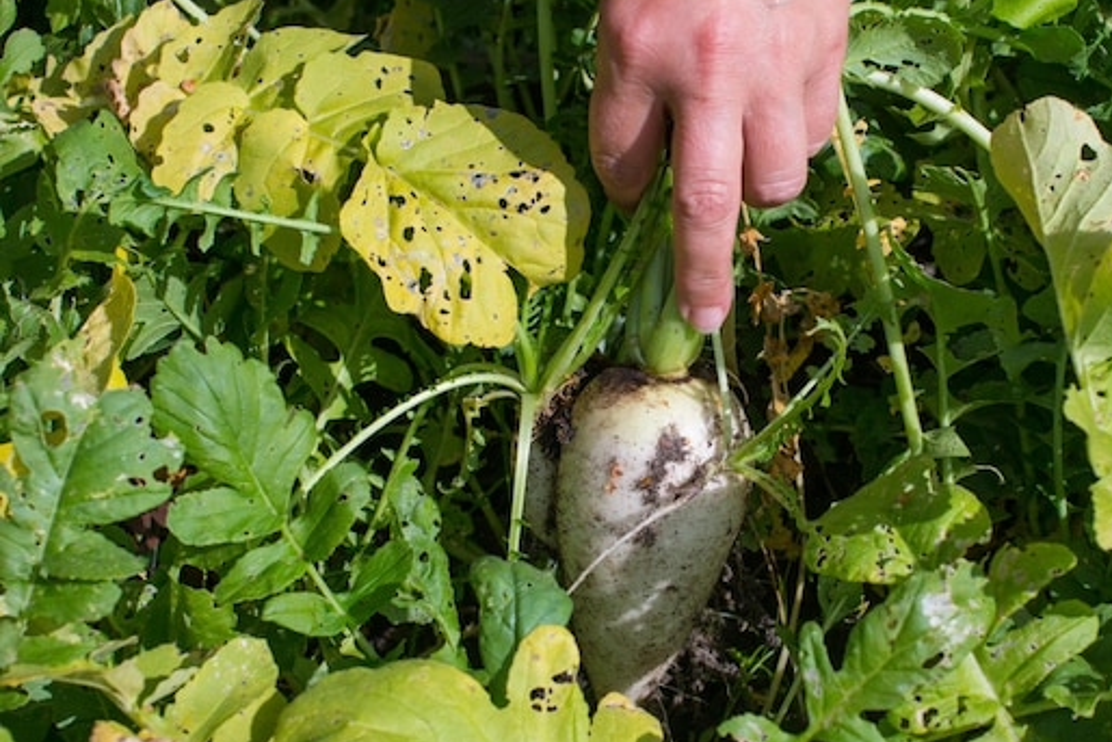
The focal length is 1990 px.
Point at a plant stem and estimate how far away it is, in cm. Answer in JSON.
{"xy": [881, 280], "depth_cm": 73.5}
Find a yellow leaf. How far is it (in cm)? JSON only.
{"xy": [464, 217], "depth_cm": 72.3}
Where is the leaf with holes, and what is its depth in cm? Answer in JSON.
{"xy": [1084, 219], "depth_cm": 66.4}
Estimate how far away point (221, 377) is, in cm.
65.9
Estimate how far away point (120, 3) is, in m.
0.807
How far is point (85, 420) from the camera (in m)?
0.622
